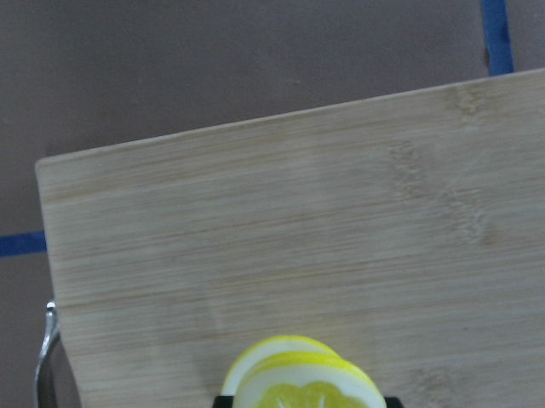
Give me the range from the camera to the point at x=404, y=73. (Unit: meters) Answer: 0.169 m
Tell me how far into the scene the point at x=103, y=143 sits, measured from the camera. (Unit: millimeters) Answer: 182 mm
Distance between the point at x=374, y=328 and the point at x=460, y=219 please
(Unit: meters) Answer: 0.058 m
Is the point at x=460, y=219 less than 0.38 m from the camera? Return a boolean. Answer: True
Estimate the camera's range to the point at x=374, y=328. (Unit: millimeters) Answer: 167 mm
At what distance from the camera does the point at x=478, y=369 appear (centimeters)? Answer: 16.3 cm
